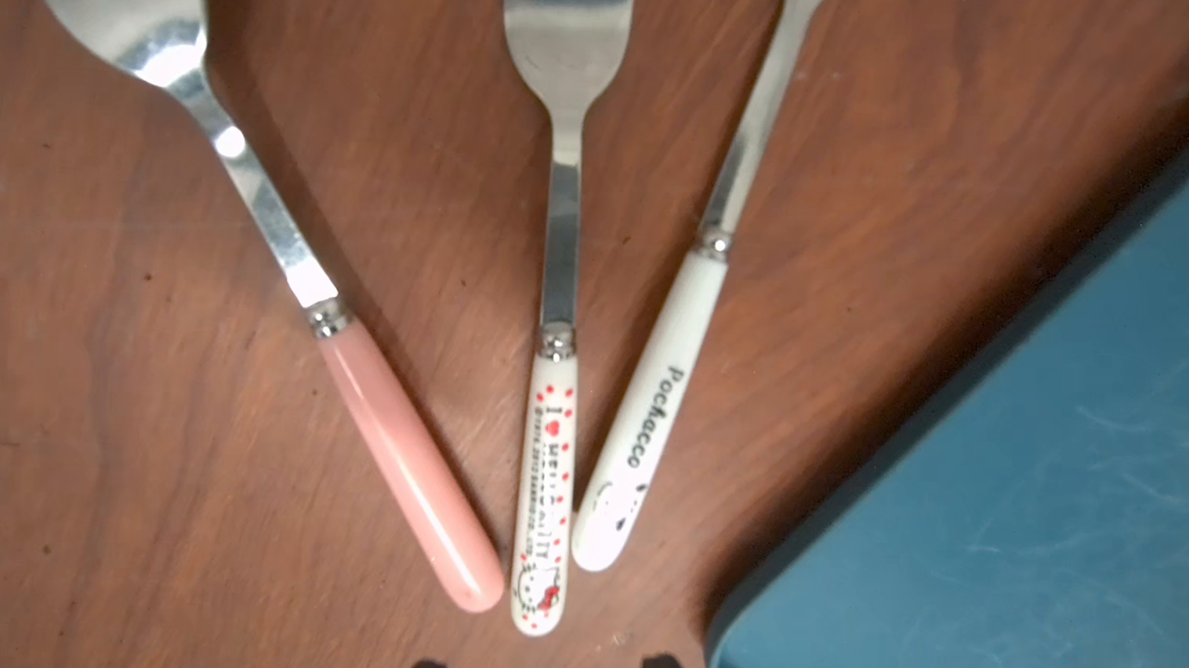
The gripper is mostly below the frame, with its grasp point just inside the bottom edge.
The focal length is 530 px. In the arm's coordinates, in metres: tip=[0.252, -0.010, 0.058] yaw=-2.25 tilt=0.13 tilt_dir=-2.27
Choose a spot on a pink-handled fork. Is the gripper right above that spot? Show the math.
Pink-handled fork: pixel (407, 478)
Spot straight below the gripper: (534, 517)
Offset right in the picture: about -0.028 m
Offset up in the picture: about 0.013 m
Picture right, in the arm's axes = (cos(yaw), sin(yaw)) = (cos(-2.25), sin(-2.25)) = (-0.628, -0.778)
Picture up, in the arm's axes = (-sin(yaw), cos(yaw)) = (0.778, -0.628)
Move = offset right * picture right + offset up * picture up = -0.028 * (-0.628, -0.778) + 0.013 * (0.778, -0.628) = (0.028, 0.014) m
Target = tip + move = (0.252, -0.010) + (0.028, 0.014) = (0.280, 0.004) m
Length of the move = sqrt(0.028^2 + 0.014^2) = 0.031 m
Lined up (within 0.02 m)? 0.031 >= 0.02, so no
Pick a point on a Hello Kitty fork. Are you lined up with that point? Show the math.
Hello Kitty fork: pixel (545, 494)
Spot straight below the gripper: (534, 517)
Offset right in the picture: about 0.003 m
Offset up in the picture: about 0.006 m
Picture right, in the arm's axes = (cos(yaw), sin(yaw)) = (cos(-2.25), sin(-2.25)) = (-0.628, -0.778)
Picture up, in the arm's axes = (-sin(yaw), cos(yaw)) = (0.778, -0.628)
Move = offset right * picture right + offset up * picture up = 0.003 * (-0.628, -0.778) + 0.006 * (0.778, -0.628) = (0.003, -0.006) m
Target = tip + move = (0.252, -0.010) + (0.003, -0.006) = (0.255, -0.016) m
Length of the move = sqrt(0.003^2 + (-0.006)^2) = 0.007 m
Lined up (within 0.02 m)? 0.007 < 0.02, so yes
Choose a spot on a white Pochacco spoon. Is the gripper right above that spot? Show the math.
White Pochacco spoon: pixel (646, 421)
Spot straight below the gripper: (534, 517)
Offset right in the picture: about 0.025 m
Offset up in the picture: about 0.024 m
Picture right, in the arm's axes = (cos(yaw), sin(yaw)) = (cos(-2.25), sin(-2.25)) = (-0.628, -0.778)
Picture up, in the arm's axes = (-sin(yaw), cos(yaw)) = (0.778, -0.628)
Move = offset right * picture right + offset up * picture up = 0.025 * (-0.628, -0.778) + 0.024 * (0.778, -0.628) = (0.003, -0.035) m
Target = tip + move = (0.252, -0.010) + (0.003, -0.035) = (0.255, -0.045) m
Length of the move = sqrt(0.003^2 + (-0.035)^2) = 0.035 m
Lined up (within 0.02 m)? 0.035 >= 0.02, so no
